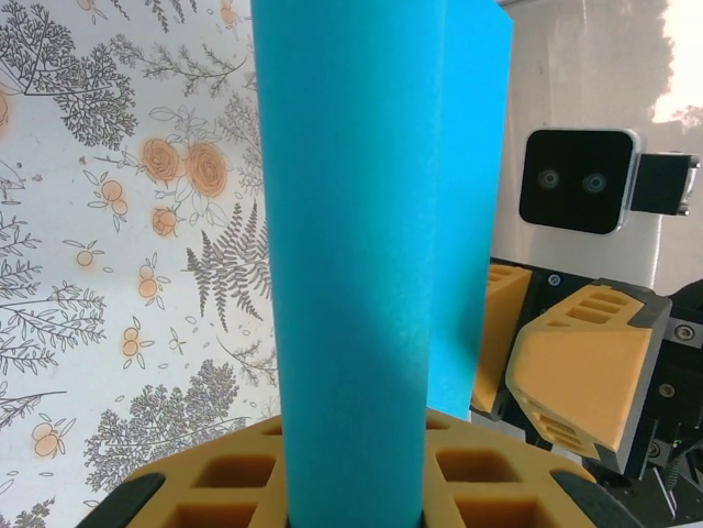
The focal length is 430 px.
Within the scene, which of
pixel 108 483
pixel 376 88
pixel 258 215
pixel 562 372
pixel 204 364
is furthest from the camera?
pixel 258 215

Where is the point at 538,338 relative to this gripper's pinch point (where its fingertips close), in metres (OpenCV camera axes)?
(0.048, -0.016, 0.018)

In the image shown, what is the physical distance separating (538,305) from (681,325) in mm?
49

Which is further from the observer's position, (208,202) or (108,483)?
(208,202)

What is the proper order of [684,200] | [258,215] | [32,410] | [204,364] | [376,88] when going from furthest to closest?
1. [258,215]
2. [204,364]
3. [32,410]
4. [684,200]
5. [376,88]

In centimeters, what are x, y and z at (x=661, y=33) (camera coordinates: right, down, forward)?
(46.8, -34.2, 63.7)

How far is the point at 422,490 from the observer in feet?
0.199

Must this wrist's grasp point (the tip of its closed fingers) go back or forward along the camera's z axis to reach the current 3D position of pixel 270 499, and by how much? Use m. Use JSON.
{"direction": "back", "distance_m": 0.034}

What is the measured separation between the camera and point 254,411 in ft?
1.154

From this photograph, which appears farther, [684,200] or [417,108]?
[684,200]

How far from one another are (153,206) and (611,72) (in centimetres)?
71.6

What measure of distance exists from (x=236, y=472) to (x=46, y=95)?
9.06 inches

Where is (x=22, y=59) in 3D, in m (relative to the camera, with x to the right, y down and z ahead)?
(-0.157, -0.099, 0.207)

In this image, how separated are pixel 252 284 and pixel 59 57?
0.640 ft

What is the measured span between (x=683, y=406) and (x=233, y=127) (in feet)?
1.061

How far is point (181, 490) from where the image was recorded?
0.199 ft

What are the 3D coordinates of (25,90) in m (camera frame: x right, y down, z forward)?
(-0.156, -0.084, 0.208)

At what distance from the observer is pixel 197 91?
307 mm

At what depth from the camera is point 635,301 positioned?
0.139 meters

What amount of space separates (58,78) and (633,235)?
285 millimetres

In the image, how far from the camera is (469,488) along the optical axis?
0.197ft

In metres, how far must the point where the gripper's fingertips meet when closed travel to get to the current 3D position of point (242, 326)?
0.263

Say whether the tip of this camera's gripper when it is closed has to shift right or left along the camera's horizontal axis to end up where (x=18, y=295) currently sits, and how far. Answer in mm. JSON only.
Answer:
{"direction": "left", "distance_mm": 157}

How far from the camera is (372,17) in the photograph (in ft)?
0.134

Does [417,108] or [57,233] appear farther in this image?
[57,233]

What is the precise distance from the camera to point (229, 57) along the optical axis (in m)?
0.338

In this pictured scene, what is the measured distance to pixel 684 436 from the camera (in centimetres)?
15.4
